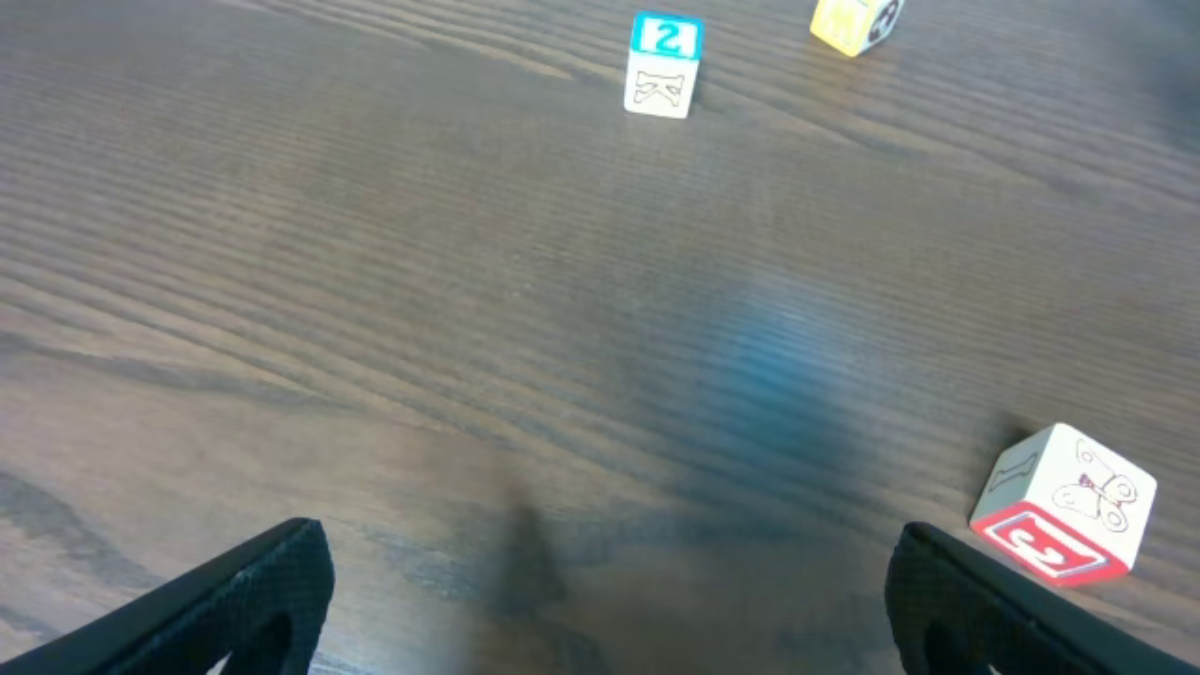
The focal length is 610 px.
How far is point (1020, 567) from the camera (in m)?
0.183
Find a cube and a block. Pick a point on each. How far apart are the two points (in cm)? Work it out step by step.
Cube: at (848, 36), depth ~ 30.3 cm
Block: at (1064, 505), depth ~ 16.4 cm
Offset across the image ~ 19.7 cm
Depth offset = 30.3 - 16.4 = 13.9 cm
Total distance = sqrt(offset across the image**2 + depth offset**2) = sqrt(19.7**2 + 13.9**2) = 24.1 cm
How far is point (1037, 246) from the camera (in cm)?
25.1
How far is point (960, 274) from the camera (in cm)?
24.1
